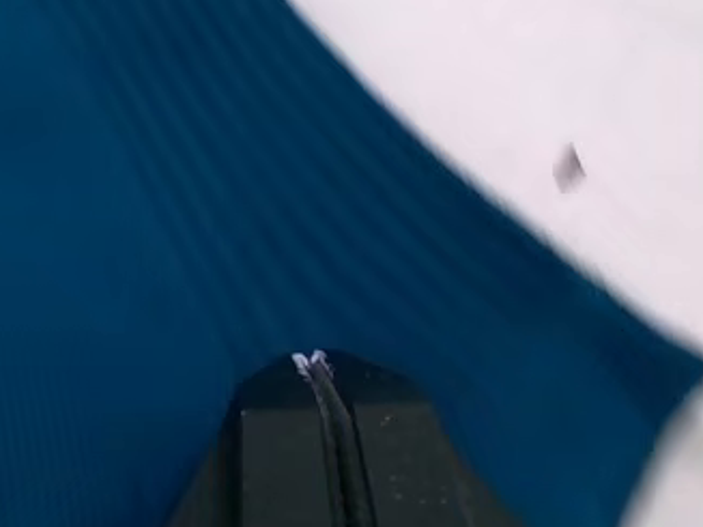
[request] Please tell me the depth of the spot at 259,435 as seen from the camera.
[a] 6.9 cm
[b] 14.9 cm
[reply] a
[request] Which is closer: the spot at 398,506, the spot at 691,265?
[a] the spot at 691,265
[b] the spot at 398,506
[reply] b
[request] What's nearer the camera in this picture, the spot at 353,407 or the spot at 465,328?
[a] the spot at 465,328
[b] the spot at 353,407
[reply] b
[request] What's the distance to the spot at 69,198 from the camera position?
[a] 4.9 cm
[b] 2.3 cm
[c] 10.6 cm
[d] 1.0 cm
[reply] c
[request] What's the distance between the spot at 69,198 and the spot at 377,280?
[a] 1.9 cm
[b] 4.1 cm
[reply] b
